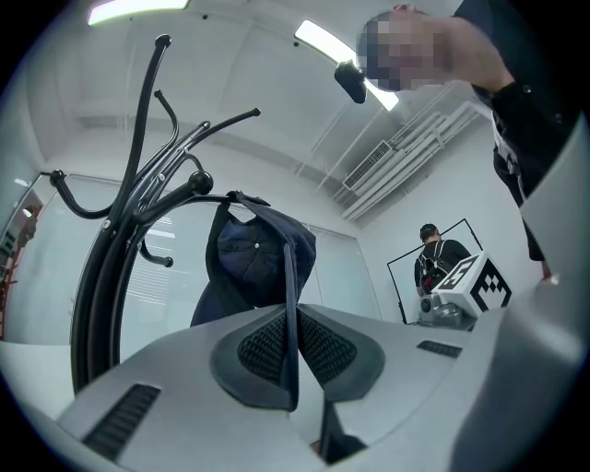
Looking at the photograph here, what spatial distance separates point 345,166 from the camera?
2249 mm

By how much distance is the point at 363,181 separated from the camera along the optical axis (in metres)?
1.936

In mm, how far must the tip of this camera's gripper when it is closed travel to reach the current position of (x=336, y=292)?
1664

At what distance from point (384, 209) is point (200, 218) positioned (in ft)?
8.922

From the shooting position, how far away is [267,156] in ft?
7.005

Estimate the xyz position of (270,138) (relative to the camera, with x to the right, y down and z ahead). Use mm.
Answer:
(-353, -1418, 1788)

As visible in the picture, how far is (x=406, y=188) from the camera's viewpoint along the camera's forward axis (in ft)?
6.302

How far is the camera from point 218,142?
1813mm

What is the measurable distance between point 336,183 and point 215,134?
2311mm

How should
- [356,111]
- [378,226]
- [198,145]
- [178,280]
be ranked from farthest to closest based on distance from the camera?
[378,226], [198,145], [356,111], [178,280]

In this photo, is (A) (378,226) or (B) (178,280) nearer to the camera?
(B) (178,280)

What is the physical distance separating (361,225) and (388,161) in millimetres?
1230

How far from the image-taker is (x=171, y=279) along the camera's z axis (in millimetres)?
845

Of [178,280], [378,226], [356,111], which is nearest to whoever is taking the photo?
[178,280]

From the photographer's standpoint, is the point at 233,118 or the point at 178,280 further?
the point at 178,280

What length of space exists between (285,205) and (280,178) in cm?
57.5

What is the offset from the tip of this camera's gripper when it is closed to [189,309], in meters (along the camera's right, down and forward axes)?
(-0.789, 0.498, 0.708)

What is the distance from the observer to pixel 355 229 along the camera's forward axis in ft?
8.161

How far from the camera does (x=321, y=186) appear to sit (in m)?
2.616

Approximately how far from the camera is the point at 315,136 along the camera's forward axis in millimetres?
1813

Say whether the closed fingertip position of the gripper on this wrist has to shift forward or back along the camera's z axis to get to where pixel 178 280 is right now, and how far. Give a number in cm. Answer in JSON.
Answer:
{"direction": "forward", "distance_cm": 76.0}

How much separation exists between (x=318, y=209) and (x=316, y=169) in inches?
29.51

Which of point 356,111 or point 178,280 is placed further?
point 356,111

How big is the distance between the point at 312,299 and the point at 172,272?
4.276ft

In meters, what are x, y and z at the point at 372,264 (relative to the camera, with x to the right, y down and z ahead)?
(1.288, 0.476, 2.095)

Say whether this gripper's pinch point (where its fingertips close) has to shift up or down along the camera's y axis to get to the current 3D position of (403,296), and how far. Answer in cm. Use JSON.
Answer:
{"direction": "down", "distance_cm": 75.5}

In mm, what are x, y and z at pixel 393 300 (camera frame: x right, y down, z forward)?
(1407, 941, 1640)
